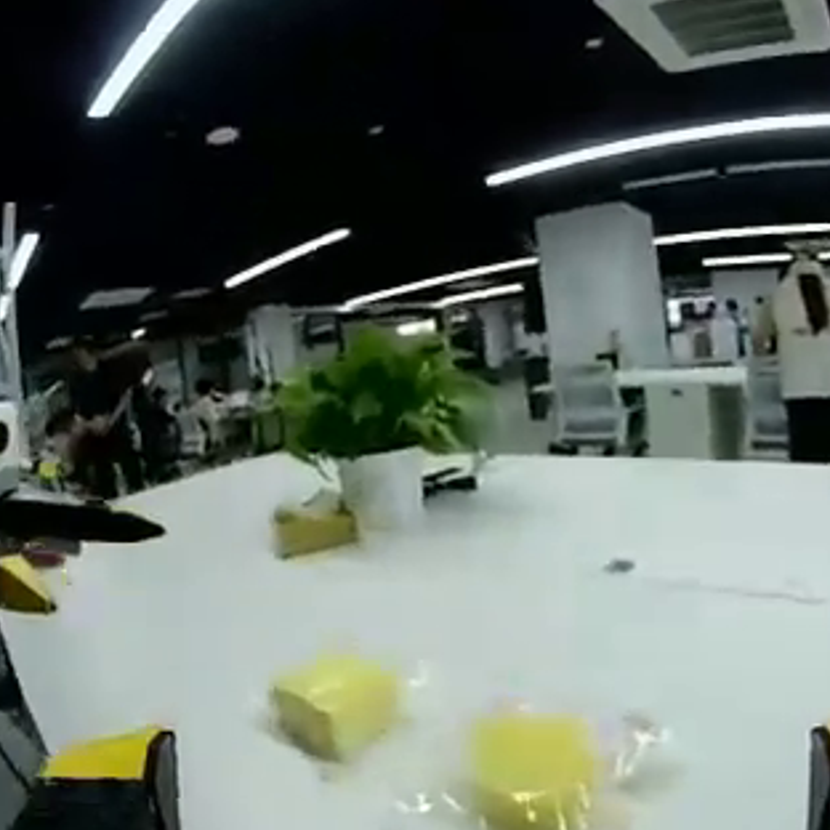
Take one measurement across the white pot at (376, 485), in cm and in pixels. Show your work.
True size: about 12.7 cm
Opposite edges: (345, 498), (421, 486)
Size in the image = sqrt((421 - 345)^2 + (498 - 486)^2) = 77 px
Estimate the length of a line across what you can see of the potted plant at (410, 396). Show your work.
True size: about 26.3 cm
Opposite edges: (335, 467), (452, 358)
Size in the image = sqrt((452 - 335)^2 + (467 - 358)^2) = 160 px
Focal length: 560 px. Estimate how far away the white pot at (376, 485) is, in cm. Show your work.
Distance from the camera = focal length * true size / size in the image = 560 * 12.7 / 77 = 92.4 cm
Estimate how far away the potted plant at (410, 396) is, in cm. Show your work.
Distance from the camera = focal length * true size / size in the image = 560 * 26.3 / 160 = 92.0 cm
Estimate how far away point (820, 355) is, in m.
2.245
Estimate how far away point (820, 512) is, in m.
0.738
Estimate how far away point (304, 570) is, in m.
0.771
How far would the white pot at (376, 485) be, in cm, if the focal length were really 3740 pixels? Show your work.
Distance from the camera = focal length * true size / size in the image = 3740 * 12.7 / 77 = 616.9 cm
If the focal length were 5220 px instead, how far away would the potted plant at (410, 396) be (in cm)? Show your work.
Distance from the camera = focal length * true size / size in the image = 5220 * 26.3 / 160 = 858.0 cm
